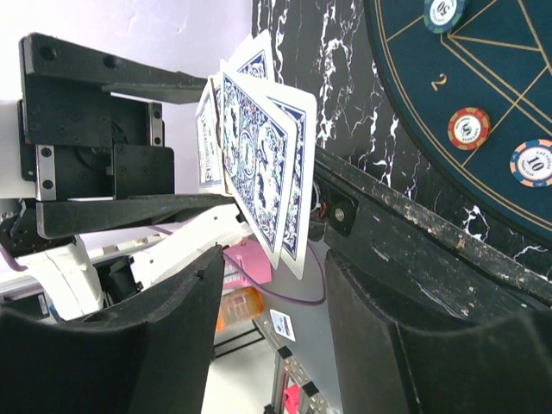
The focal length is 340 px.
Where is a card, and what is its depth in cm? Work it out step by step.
Location: (210, 154)
Opposite edges: (206, 84), (212, 192)
Apparent size = √((212 − 206)² + (192 − 84)²) = 108 px
Physical size ≈ 6.8 cm
Distance = focal length × physical size / apparent size = 340 × 6.8 / 108 = 21.4 cm
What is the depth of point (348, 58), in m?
0.452
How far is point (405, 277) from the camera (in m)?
0.454
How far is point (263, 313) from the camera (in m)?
0.927
